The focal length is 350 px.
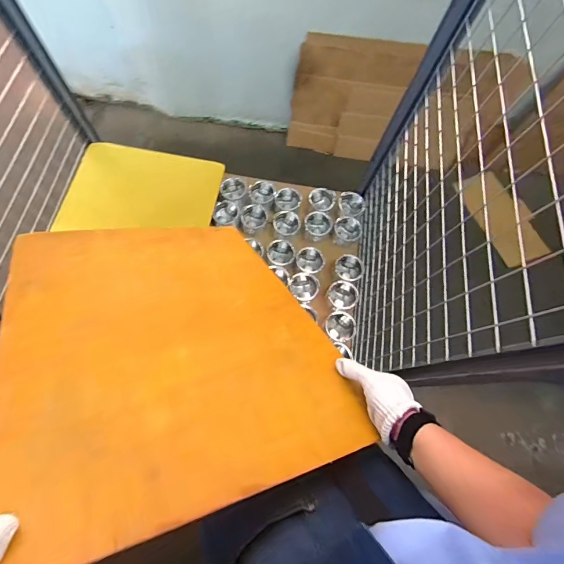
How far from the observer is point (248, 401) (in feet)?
1.698

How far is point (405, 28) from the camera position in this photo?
1.051 m

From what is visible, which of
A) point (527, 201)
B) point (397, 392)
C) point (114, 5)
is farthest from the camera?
point (114, 5)

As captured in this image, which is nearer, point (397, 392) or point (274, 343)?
point (397, 392)

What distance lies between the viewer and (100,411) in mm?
444

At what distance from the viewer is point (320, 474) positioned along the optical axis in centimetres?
50.0

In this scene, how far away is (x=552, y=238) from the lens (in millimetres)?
412

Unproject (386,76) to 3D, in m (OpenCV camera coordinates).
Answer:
(0.367, -0.734, 1.219)

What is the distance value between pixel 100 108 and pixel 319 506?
173.8cm

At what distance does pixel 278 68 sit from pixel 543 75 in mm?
1148

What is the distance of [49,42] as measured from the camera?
1.204 m

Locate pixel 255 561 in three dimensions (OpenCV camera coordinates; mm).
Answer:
(-34, 313, 424)

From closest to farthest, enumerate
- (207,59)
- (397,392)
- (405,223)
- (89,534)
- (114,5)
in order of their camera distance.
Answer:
1. (89,534)
2. (397,392)
3. (405,223)
4. (114,5)
5. (207,59)

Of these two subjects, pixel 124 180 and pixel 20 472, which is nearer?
pixel 20 472

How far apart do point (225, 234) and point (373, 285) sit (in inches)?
17.76

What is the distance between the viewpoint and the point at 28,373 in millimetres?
454

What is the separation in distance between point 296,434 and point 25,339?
0.409 meters

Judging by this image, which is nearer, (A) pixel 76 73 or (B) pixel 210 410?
(B) pixel 210 410

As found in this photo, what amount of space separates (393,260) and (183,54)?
1170 mm

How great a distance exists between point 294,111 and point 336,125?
189mm

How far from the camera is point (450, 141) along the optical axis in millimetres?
673

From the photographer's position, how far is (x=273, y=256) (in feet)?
3.890

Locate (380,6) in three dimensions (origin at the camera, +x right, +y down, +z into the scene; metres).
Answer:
(0.302, -0.860, 1.044)
